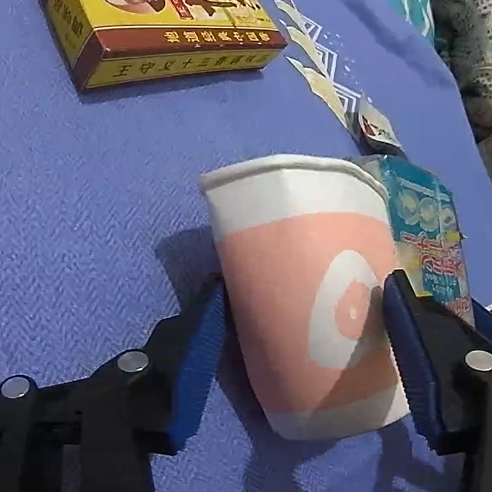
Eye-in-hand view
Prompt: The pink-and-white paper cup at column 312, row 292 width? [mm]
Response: Approximately 46 mm.

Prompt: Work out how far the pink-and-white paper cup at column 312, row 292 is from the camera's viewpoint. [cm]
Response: Approximately 10.8 cm.

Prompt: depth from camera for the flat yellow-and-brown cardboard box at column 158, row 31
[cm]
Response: Approximately 14.4 cm.

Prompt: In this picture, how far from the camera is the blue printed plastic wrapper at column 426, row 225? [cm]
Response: Approximately 19.1 cm.

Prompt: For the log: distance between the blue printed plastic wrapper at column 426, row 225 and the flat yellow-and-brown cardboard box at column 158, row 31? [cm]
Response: Approximately 14.7 cm.

